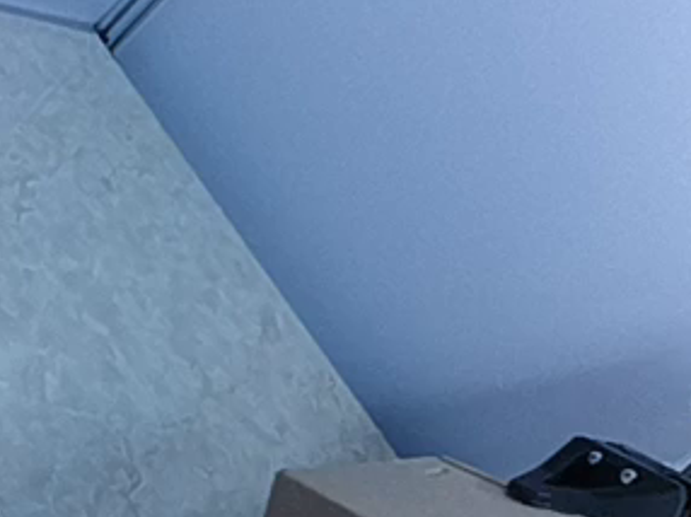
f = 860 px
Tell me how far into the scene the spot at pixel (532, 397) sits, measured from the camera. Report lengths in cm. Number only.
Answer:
86.9
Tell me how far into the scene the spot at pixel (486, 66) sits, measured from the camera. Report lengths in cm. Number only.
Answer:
87.5
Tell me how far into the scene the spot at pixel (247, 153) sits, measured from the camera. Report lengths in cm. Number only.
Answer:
97.8
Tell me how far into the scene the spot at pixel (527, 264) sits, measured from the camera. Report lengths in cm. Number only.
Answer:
86.7
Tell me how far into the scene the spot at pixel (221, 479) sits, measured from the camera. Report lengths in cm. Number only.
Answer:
60.1
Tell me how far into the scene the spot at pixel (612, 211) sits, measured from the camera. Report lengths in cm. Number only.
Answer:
83.5
